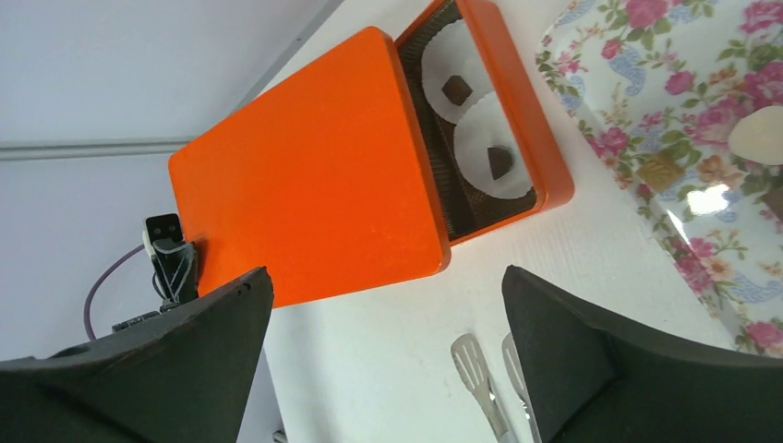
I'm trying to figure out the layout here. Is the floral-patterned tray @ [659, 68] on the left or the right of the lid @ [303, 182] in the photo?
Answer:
Right.
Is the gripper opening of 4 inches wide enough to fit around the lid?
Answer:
No.
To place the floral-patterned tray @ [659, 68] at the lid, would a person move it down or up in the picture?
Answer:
Down.
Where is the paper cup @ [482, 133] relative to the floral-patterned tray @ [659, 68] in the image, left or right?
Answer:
Left.
